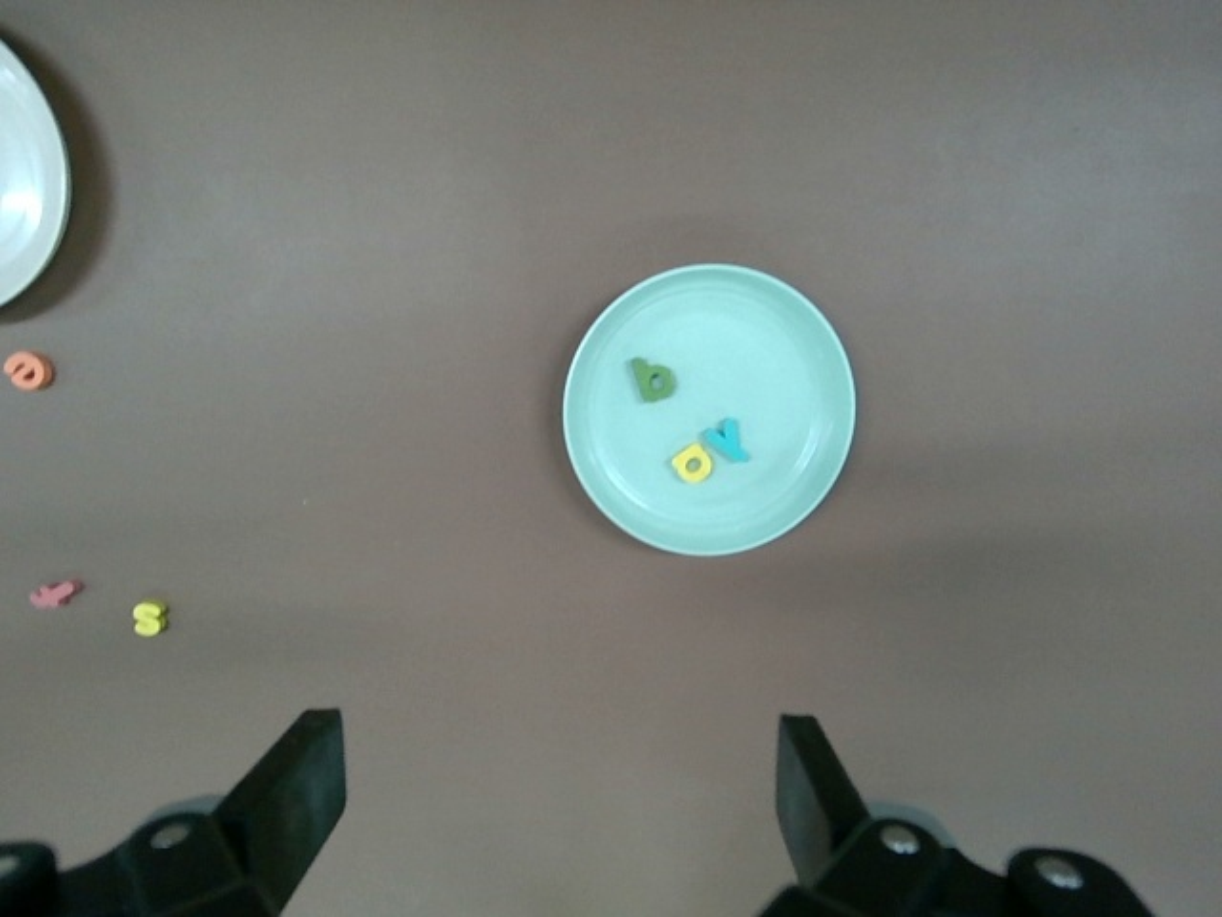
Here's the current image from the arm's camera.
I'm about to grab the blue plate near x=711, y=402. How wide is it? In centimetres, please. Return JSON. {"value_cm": 19.7}
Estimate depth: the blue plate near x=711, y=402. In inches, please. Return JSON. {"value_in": 20.5}
